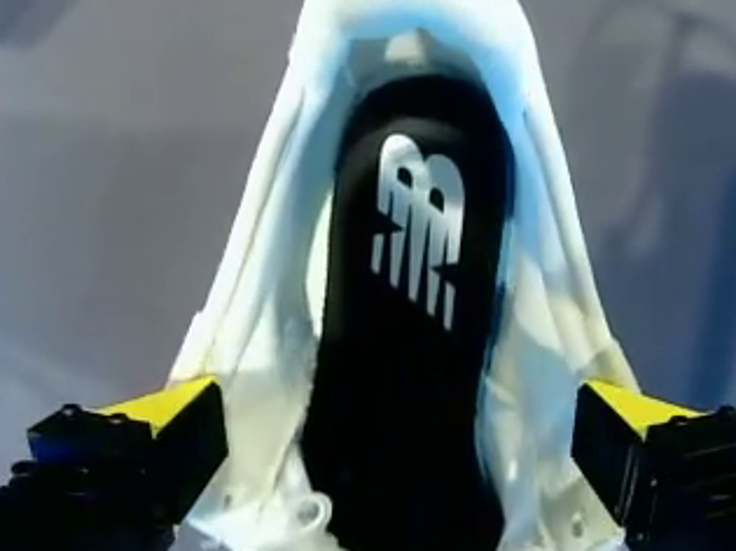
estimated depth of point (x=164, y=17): 19.1 cm
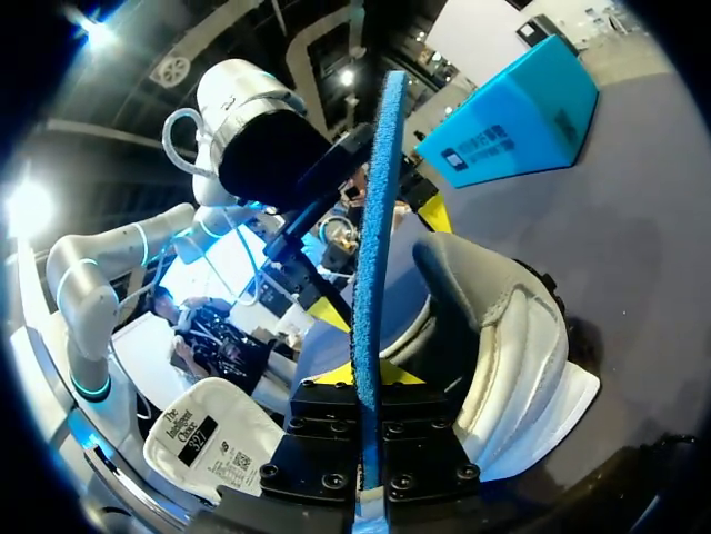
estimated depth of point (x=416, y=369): 11.5 cm
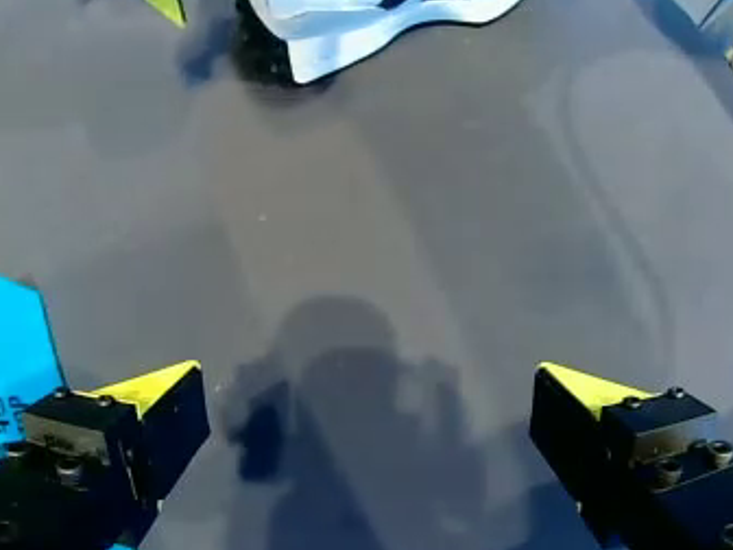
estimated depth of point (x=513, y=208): 28.7 cm
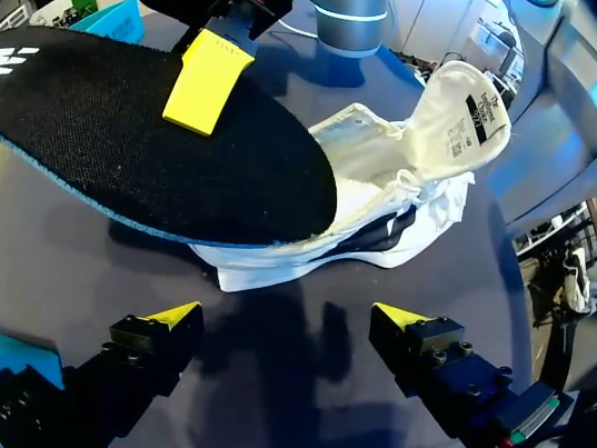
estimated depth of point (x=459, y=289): 22.0 cm
